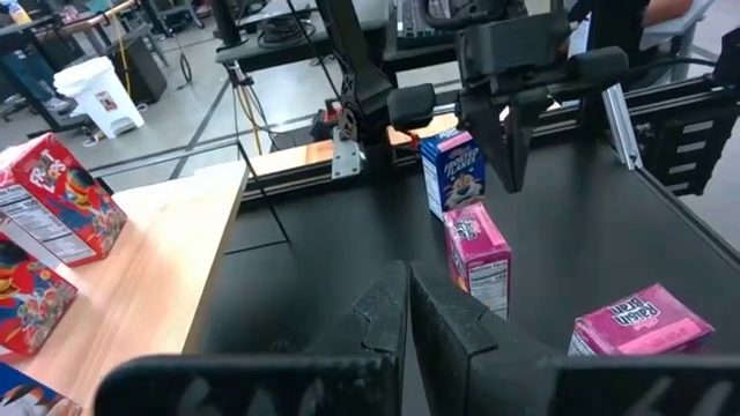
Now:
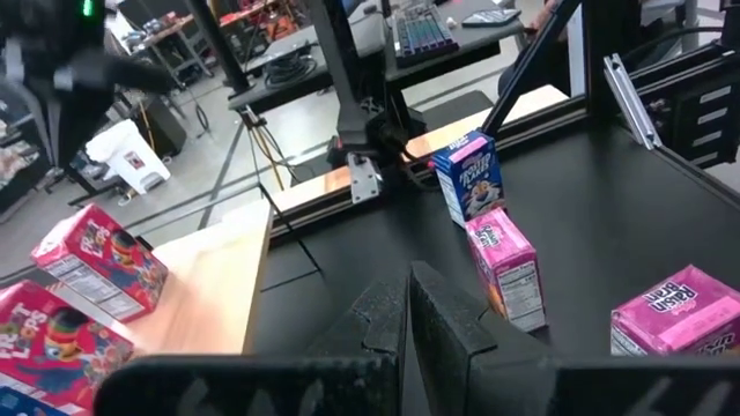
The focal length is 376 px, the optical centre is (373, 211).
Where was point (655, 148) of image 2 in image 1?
[635, 169]
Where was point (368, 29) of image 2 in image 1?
[372, 4]
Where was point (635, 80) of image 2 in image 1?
[627, 100]
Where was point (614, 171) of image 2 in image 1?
[594, 185]
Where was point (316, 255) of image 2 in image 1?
[286, 226]
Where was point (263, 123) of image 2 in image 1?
[249, 82]
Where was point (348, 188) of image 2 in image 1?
[329, 163]
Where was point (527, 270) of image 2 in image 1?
[499, 269]
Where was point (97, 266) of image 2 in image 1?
[47, 201]
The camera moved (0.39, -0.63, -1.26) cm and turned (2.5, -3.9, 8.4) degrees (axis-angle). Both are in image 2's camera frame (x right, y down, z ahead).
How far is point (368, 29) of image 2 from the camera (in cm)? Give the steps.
Same point in image 1: (372, 4)
Lens distortion: small
Without the rotation = (372, 4) rotated by (-2.5, 3.9, -8.4) degrees = (369, 25)
Disparity in y = 25 - 29 = -4 px, too small to triangulate
Estimated depth ~ 104.9 cm
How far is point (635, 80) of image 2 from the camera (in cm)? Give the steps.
Same point in image 1: (627, 100)
Lens distortion: small
Without the rotation = (627, 100) rotated by (-2.5, 3.9, -8.4) degrees = (643, 74)
Disparity in x = 643 - 635 = 8 px, too small to triangulate
Estimated depth ~ 62.5 cm
